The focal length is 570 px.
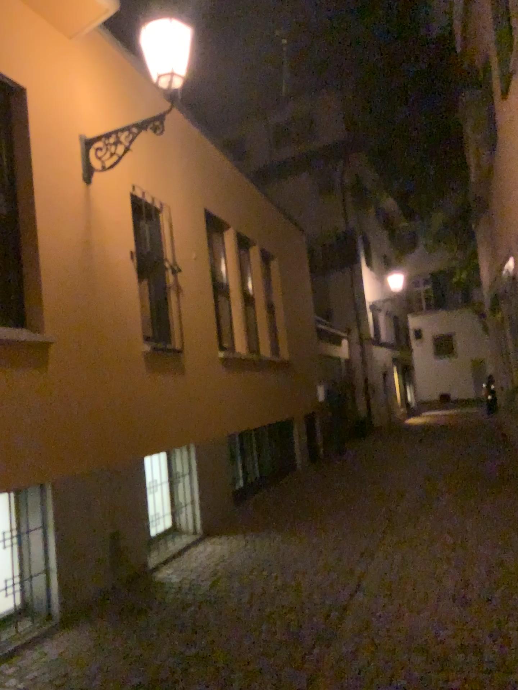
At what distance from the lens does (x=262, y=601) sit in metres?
4.01

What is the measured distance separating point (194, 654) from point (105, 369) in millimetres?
2385

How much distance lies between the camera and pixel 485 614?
137 inches

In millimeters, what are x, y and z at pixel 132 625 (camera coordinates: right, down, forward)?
(-848, 1945, 3820)

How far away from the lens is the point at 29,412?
13.3 feet

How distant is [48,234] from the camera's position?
4.54 metres

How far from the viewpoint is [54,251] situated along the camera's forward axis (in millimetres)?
4555

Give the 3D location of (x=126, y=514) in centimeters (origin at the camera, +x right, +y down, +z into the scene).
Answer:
(-114, 155, 493)

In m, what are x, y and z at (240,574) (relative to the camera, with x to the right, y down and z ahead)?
(-0.14, 1.93, 4.61)

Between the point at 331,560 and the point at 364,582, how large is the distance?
54 centimetres

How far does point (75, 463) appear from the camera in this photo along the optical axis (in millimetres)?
4418

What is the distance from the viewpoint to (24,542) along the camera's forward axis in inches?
156

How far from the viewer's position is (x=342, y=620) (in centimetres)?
370

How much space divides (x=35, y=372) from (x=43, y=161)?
1.78m

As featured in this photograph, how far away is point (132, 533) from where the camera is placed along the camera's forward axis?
4.97 metres
